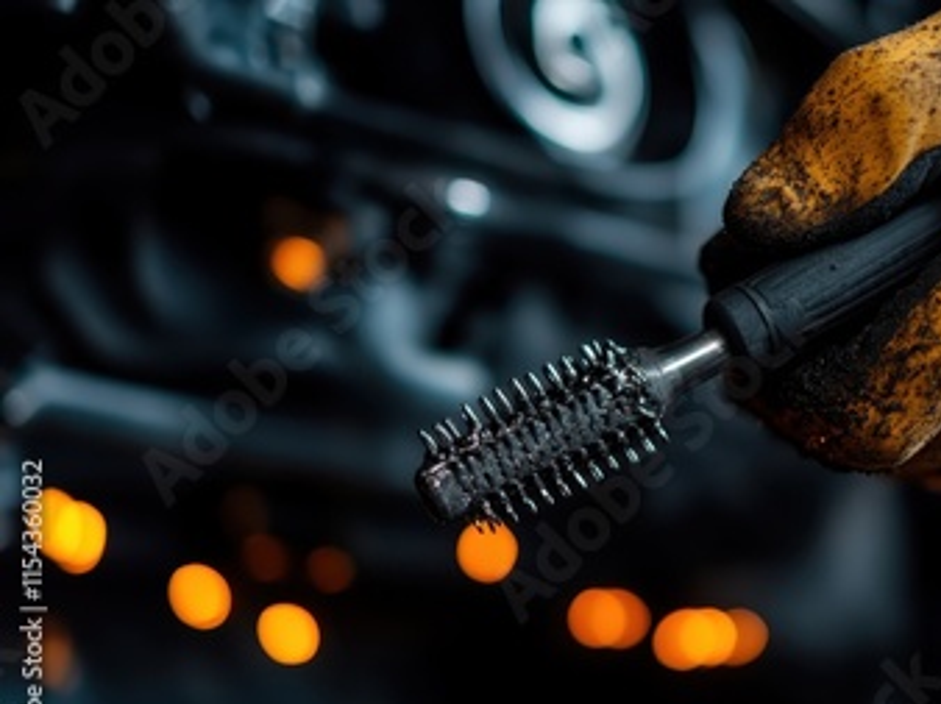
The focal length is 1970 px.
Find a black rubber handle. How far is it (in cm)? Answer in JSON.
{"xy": [831, 282], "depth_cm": 51.1}
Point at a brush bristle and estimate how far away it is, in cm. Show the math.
Position in the image: (541, 438)
Edge pixels: (421, 496), (647, 388)
Span in the image = √((647 − 421)² + (496 − 388)²) = 250 px
Actual span ≈ 6.2 cm
Depth = focal length × actual span / span in the image = 1970 × 6.2 / 250 = 48.9 cm
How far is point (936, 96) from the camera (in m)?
0.523
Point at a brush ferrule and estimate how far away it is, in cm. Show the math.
Position in the image: (680, 365)
Edge pixels: (644, 379), (725, 343)
Span in the image = √((725 − 644)² + (379 − 343)²) = 89 px
Actual span ≈ 2.2 cm
Depth = focal length × actual span / span in the image = 1970 × 2.2 / 89 = 48.7 cm
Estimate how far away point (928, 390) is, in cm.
52.2
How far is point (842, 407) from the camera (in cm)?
52.4
